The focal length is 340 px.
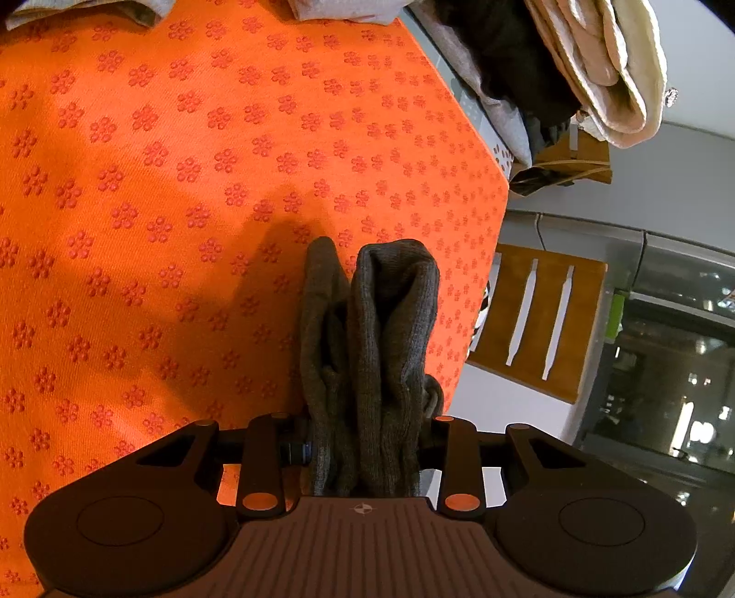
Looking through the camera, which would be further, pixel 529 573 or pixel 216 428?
pixel 216 428

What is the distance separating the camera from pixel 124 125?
3.84 inches

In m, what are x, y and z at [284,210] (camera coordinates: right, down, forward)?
(-0.040, -0.056, 0.170)

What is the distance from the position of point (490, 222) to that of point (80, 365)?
0.388 metres

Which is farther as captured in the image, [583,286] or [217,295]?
[583,286]

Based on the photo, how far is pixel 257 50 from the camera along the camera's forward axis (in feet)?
0.419

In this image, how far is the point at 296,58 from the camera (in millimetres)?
144

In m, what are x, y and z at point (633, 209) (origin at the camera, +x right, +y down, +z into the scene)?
(0.847, -0.344, 0.790)

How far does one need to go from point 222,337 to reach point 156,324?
0.035 metres

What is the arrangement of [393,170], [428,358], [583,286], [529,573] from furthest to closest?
[583,286] → [428,358] → [393,170] → [529,573]

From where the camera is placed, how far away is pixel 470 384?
1621 millimetres

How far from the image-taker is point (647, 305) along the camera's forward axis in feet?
3.977

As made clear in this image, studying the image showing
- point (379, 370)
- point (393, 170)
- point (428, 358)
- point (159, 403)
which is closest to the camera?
point (379, 370)

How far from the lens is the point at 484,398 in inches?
61.49

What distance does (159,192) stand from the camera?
0.391ft

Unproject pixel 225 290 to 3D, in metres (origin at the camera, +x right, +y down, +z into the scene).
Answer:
(-0.065, -0.014, 0.155)

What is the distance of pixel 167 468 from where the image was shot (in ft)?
0.215

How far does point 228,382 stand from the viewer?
16.8cm

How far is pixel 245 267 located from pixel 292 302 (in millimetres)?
36

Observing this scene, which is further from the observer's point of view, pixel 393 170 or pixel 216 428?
pixel 393 170

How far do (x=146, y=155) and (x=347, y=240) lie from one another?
12.8 cm

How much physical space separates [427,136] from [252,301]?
19.0cm

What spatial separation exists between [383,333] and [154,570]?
97 mm
